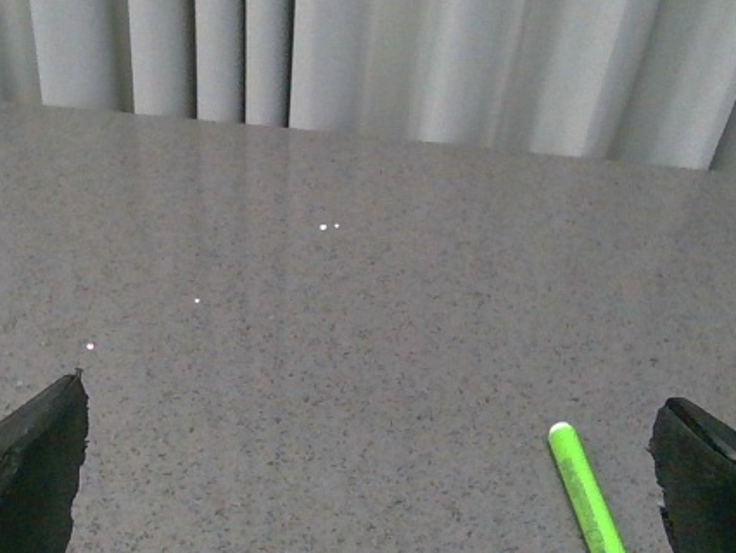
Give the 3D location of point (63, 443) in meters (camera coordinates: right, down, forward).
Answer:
(-0.040, 0.022, 0.087)

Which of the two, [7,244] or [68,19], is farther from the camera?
[68,19]

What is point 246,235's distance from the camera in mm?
541

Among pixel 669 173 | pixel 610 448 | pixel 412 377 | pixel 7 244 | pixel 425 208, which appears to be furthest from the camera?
pixel 669 173

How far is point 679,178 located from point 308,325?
44.6cm

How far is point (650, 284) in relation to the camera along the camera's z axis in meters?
0.538

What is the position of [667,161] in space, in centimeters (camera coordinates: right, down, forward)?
(31.2, -12.1, 74.7)

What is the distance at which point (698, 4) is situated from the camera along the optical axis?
66.4cm

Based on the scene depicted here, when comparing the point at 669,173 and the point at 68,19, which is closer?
the point at 68,19

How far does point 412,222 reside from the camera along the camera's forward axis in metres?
0.583

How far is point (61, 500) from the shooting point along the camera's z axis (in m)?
0.088

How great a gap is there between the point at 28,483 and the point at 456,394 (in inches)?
13.83

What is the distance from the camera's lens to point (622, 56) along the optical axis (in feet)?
2.241

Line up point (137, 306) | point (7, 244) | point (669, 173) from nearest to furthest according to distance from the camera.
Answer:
point (137, 306), point (7, 244), point (669, 173)

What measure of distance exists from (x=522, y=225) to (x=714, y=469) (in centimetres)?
51.5

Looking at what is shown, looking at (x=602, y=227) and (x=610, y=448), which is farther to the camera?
(x=602, y=227)

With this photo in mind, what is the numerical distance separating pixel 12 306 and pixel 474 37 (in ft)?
1.595

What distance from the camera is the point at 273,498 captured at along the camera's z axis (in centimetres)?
34.0

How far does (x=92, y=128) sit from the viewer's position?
2.277 feet

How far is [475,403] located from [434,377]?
30 mm

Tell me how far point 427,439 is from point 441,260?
186 mm

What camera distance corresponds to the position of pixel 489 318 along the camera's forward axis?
482 millimetres

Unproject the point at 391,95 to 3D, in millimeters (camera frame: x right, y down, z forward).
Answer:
(24, -190, 727)
